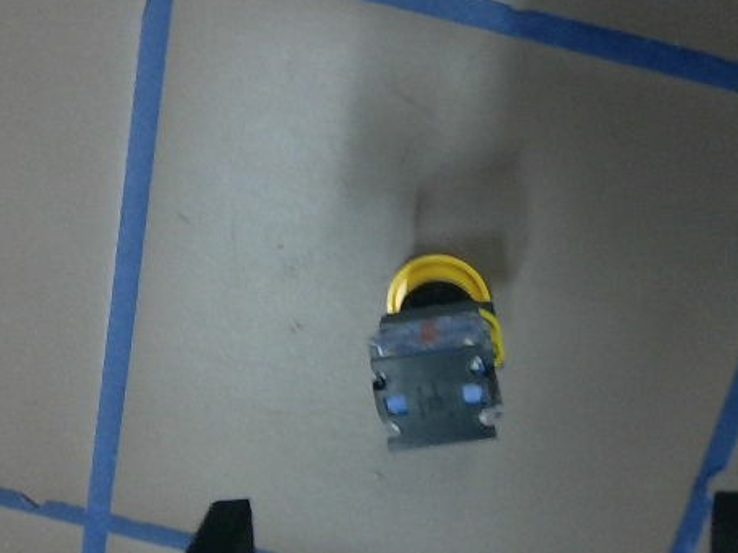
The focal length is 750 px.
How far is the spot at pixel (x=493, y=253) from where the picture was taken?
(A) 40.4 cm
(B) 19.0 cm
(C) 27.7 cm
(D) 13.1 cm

(C) 27.7 cm

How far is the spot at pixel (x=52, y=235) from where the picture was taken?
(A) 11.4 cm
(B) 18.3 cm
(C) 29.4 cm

(C) 29.4 cm

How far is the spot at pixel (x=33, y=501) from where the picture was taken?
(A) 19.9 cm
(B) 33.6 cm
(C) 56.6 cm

(B) 33.6 cm

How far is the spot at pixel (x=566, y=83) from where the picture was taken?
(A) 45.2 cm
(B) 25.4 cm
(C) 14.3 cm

(B) 25.4 cm

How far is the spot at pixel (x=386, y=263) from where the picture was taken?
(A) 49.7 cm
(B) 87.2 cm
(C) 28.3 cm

(C) 28.3 cm

